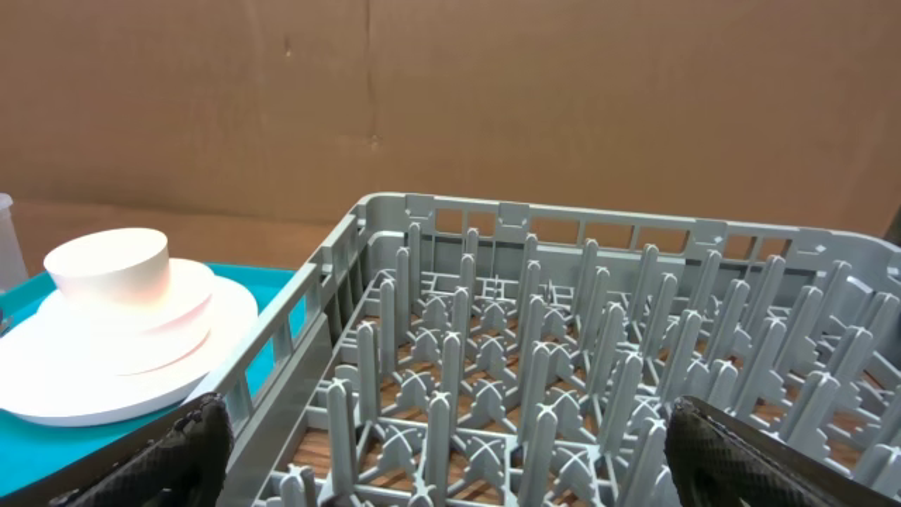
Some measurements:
Is the dish rack at (x=493, y=357) right or left of the gripper's fingertips from this viewpoint? Answer: right
If the gripper stays put, does the teal tray at (x=42, y=448) need to shift left to align with it? Return a boolean. Answer: False
In this photo, which way must the dish rack at (x=493, y=357) travel vertically to reach the teal tray at (x=42, y=448): up or down? Answer: down
